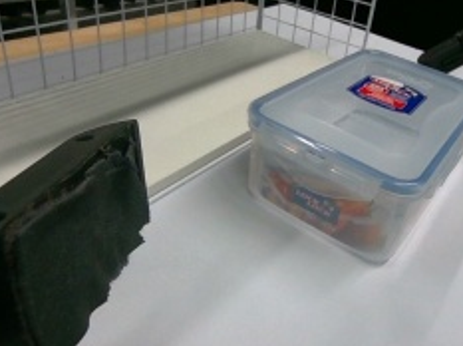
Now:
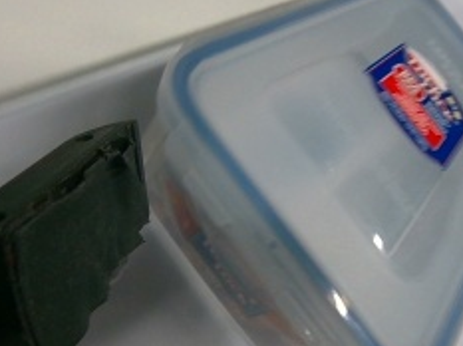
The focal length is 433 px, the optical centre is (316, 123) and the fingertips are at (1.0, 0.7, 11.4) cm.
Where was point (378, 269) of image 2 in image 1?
[384, 154]
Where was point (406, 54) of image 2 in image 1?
[371, 78]
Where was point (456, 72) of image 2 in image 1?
[409, 78]
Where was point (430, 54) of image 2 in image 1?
[388, 75]
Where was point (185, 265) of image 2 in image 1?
[295, 221]
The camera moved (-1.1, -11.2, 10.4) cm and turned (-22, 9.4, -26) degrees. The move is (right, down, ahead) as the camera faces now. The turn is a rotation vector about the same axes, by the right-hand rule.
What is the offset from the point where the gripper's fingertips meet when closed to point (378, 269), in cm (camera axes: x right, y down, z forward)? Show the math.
In image 1: (384, 154)
Lens distortion: small
Corrected for the turn = (384, 154) rotated by (22, -9.4, 26) degrees = (333, 1)
Shift in y = 1 − 269 = -268 px
Pixels from centre = 1 − 123 = -122 px
Depth = (focal length × move down − pixels from centre × move ahead) ÷ shift = (433 × (-11.2) − (-122) × 10.4) ÷ (-268) = (-4849.6 − (-1268.8)) ÷ (-268) = -3580.8 ÷ (-268) = 13.4 cm
Right of the camera = (x − centre x) × depth ÷ focal length = (378 − 316) × 13.4 ÷ 433 = 1.9 cm
Down from the camera = (y − centre y) × depth ÷ focal length = (269 − 123) × 13.4 ÷ 433 = 4.5 cm
From the fingertips = (right, down, depth) − fingertips = (1.9, 4.5, 13.4) − (1.0, 0.7, 11.4) = (0.9, 3.8, 2.0) cm
Is that point where the fingertips would close? no
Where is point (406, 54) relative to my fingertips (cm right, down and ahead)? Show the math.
In image 1: (371, 78)
Lens distortion: small
Corrected for the turn = (371, 78) rotated by (22, -9.4, 26) degrees = (359, -82)
Shift in y = -82 − 54 = -136 px
Pixels from centre = -82 − 123 = -205 px
Depth = (focal length × move down − pixels from centre × move ahead) ÷ shift = (433 × (-11.2) − (-205) × 10.4) ÷ (-136) = (-4849.6 − (-2132)) ÷ (-136) = -2717.6 ÷ (-136) = 20.0 cm
Right of the camera = (x − centre x) × depth ÷ focal length = (406 − 316) × 20.0 ÷ 433 = 4.2 cm
Down from the camera = (y − centre y) × depth ÷ focal length = (54 − 123) × 20.0 ÷ 433 = -3.2 cm
From the fingertips = (right, down, depth) − fingertips = (4.2, -3.2, 20.0) − (1.0, 0.7, 11.4) = (3.2, -3.9, 8.6) cm
Is that point where the fingertips would close? no
